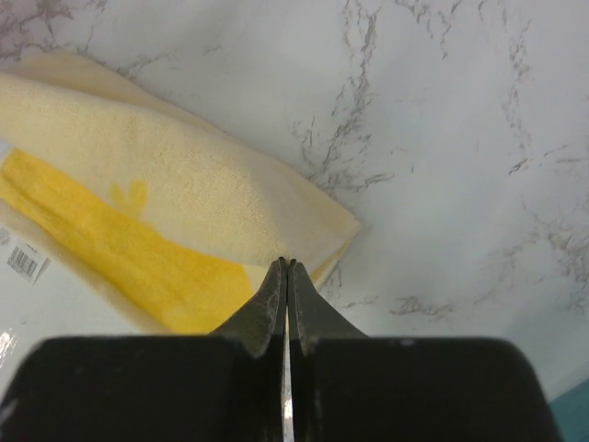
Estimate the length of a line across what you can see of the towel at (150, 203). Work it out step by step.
Actual span ≈ 13.7 cm
Edge pixels: (102, 292), (197, 118)
Span in pixels = √((197 − 102)² + (292 − 118)²) = 198 px
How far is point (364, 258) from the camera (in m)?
0.232
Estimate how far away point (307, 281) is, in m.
0.122
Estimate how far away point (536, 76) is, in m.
0.225
